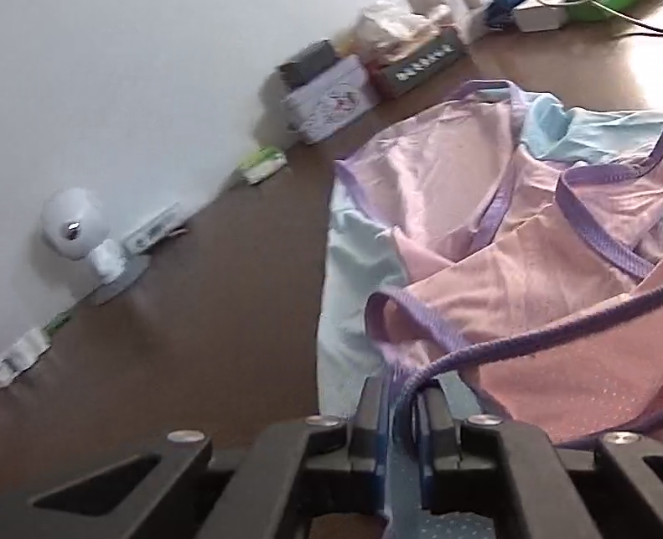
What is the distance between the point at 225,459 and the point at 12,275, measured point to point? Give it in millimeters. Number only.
811
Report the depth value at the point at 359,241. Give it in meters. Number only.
0.415
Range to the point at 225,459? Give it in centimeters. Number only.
9.2
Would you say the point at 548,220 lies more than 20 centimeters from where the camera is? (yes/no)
Yes.
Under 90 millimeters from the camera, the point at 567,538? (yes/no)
Yes.
